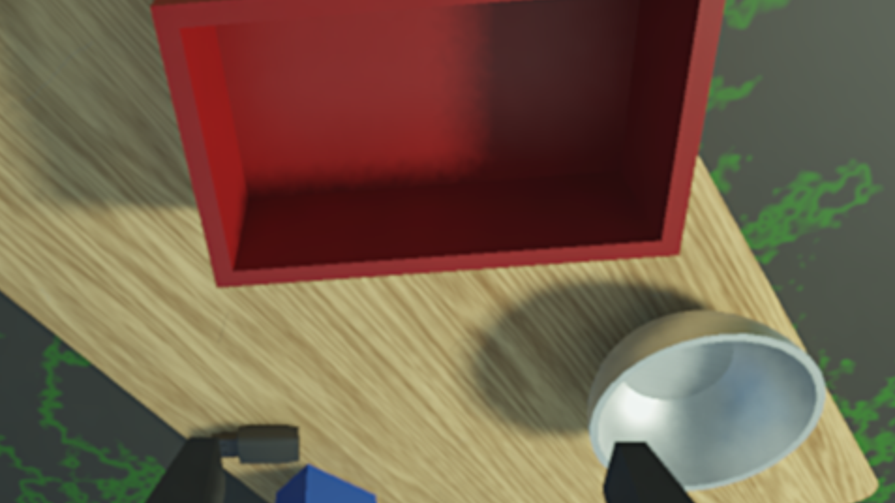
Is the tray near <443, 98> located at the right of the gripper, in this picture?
yes
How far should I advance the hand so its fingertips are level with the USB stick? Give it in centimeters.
~13.7 cm
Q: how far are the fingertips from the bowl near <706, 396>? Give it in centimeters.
~25.1 cm
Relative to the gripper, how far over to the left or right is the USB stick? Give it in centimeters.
left 5.2 cm
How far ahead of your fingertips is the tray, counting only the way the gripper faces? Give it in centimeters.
~14.8 cm
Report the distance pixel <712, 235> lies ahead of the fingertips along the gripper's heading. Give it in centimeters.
~15.2 cm
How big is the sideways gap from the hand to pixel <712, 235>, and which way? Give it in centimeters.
right 12.3 cm
